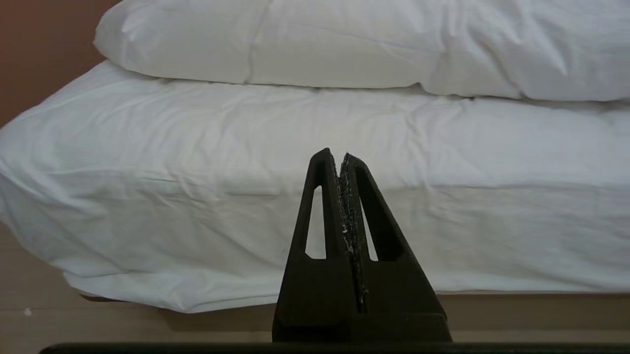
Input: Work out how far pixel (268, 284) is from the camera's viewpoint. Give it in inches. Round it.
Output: 22
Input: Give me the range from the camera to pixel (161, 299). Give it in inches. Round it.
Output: 21
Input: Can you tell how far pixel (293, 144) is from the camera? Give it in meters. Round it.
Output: 0.46
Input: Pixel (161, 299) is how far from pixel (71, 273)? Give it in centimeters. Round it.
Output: 18
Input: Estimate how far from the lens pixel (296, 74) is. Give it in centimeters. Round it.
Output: 56
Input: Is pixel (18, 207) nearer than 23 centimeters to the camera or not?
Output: no
